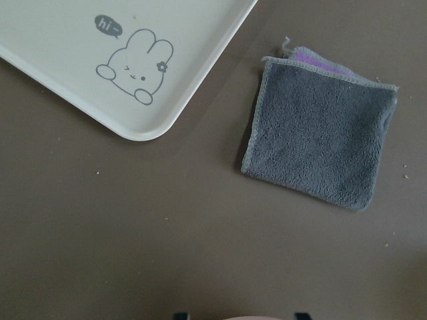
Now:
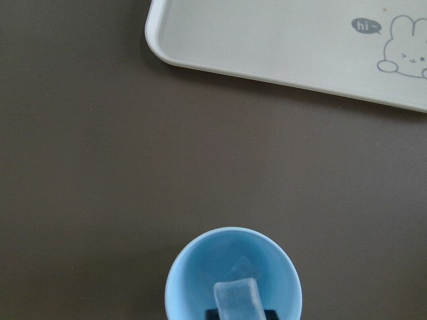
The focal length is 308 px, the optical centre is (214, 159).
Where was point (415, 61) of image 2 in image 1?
[135, 78]
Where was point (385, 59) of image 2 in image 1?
[107, 65]
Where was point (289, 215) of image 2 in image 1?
out of view
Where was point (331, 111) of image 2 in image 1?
[31, 93]
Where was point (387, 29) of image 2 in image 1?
[126, 36]
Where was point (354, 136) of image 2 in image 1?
[40, 124]
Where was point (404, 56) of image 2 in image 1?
[127, 69]
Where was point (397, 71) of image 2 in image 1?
[112, 80]
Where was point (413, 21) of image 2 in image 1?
[156, 40]
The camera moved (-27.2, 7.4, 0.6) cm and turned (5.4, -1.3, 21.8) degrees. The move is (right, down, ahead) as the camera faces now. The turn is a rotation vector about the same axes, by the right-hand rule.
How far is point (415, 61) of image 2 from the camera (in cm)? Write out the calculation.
Same point in image 1: (135, 78)
Lens distortion: small
Without the rotation = (135, 78) rotated by (-5.4, 1.3, -21.8) degrees = (125, 141)
Parallax in x = 125 − 415 = -290 px
Pixels from centre = 125 − 214 = -89 px
Depth = (focal length × move right − pixels from centre × move ahead) / parallax = (308 × (-27.2) − (-89) × 0.6) / (-290) = (-8377.6 − (-53.4)) / (-290) = -8324.2 / (-290) = 28.7 cm
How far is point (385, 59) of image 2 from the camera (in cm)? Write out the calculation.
Same point in image 1: (107, 65)
Lens distortion: small
Without the rotation = (107, 65) rotated by (-5.4, 1.3, -21.8) degrees = (95, 139)
Parallax in x = 95 − 385 = -290 px
Pixels from centre = 95 − 214 = -119 px
Depth = (focal length × move right − pixels from centre × move ahead) / parallax = (308 × (-27.2) − (-119) × 0.6) / (-290) = (-8377.6 − (-71.4)) / (-290) = -8306.2 / (-290) = 28.6 cm
